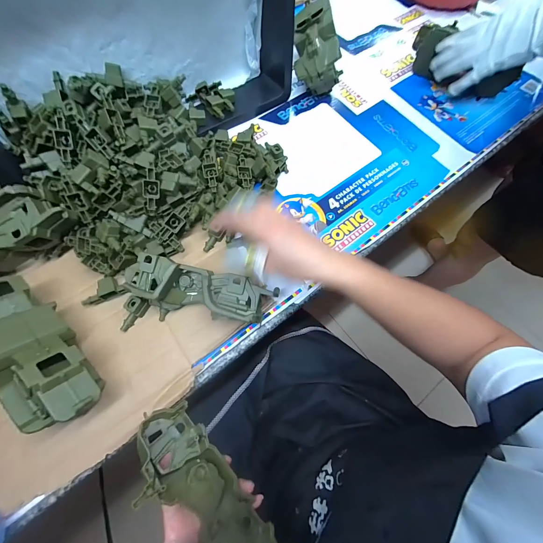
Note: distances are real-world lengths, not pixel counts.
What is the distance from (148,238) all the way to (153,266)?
63 millimetres

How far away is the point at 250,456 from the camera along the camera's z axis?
412mm

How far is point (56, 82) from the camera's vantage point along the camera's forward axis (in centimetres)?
34.0

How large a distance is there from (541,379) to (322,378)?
261 millimetres

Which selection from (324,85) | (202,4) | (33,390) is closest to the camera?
(33,390)

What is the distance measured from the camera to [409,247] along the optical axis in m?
1.225

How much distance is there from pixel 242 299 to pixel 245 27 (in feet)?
1.423

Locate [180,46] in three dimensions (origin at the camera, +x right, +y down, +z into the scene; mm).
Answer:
(-135, -335, 396)

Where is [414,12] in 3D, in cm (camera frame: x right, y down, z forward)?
(30.9, -55.9, 57.5)

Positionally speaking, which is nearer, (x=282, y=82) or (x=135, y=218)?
(x=135, y=218)

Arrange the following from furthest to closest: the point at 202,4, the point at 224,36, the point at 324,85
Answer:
the point at 324,85 > the point at 224,36 > the point at 202,4

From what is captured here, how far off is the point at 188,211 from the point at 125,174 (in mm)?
95

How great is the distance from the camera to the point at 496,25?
401 millimetres

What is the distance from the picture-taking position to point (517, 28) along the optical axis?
385 millimetres

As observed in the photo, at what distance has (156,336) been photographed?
34.3 centimetres

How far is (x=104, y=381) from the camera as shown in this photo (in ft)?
1.049

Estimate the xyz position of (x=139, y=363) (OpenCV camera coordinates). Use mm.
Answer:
(-164, 114, 330)

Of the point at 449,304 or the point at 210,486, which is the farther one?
the point at 449,304

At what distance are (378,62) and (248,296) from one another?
540mm

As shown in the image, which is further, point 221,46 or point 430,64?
point 430,64

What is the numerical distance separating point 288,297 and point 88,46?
16.41 inches

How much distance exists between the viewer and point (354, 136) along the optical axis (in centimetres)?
46.6

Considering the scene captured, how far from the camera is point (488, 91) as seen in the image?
19.49 inches
